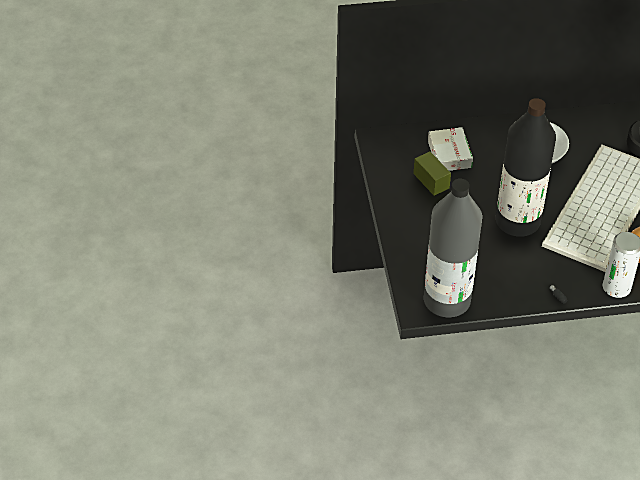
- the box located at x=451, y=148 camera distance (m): 2.99
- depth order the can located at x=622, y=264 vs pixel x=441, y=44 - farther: pixel x=441, y=44
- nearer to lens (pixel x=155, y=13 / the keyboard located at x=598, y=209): keyboard located at x=598, y=209
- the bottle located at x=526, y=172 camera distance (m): 2.74
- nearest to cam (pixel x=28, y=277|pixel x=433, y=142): pixel x=433, y=142
